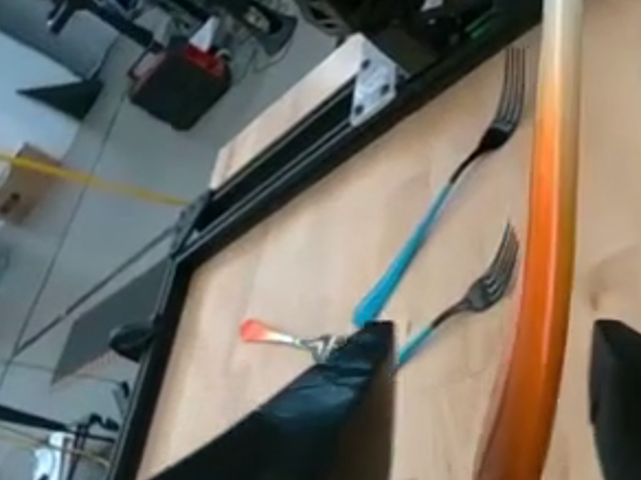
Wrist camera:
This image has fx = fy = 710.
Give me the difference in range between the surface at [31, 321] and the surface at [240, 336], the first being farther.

roughly 461.6 cm

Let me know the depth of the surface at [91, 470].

roughly 304.0 cm

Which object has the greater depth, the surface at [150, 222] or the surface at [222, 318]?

the surface at [150, 222]

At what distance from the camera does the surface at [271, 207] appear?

roughly 65.6 cm

